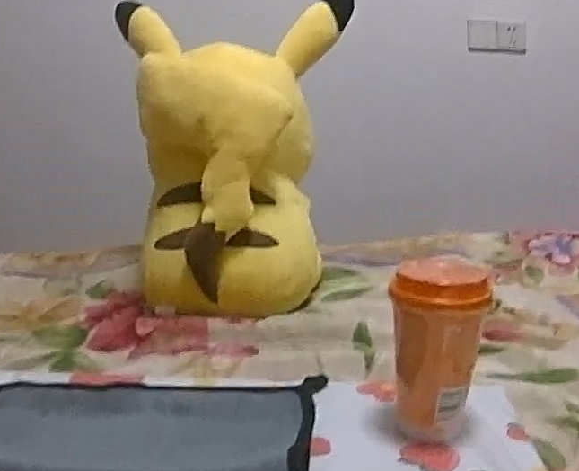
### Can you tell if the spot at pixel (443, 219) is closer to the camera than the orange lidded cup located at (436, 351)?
no

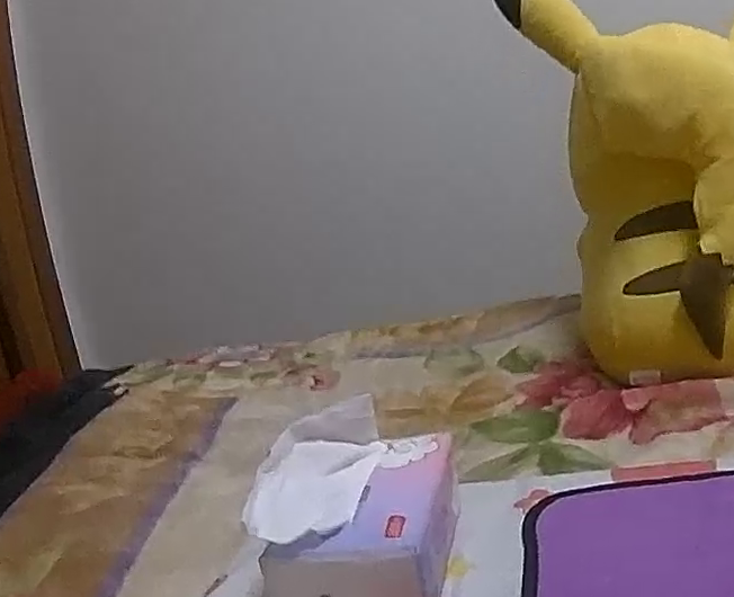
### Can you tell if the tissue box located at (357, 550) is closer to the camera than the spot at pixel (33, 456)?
yes

